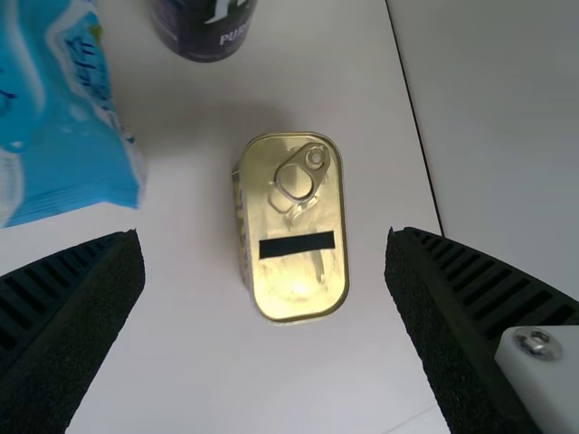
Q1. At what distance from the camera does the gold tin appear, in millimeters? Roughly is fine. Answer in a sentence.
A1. Looking through the camera, the gold tin is about 165 mm away.

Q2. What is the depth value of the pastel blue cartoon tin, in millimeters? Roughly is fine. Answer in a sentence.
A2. There isn't a pastel blue cartoon tin in this view.

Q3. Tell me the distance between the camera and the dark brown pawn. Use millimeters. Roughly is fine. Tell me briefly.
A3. I don't see a dark brown pawn.

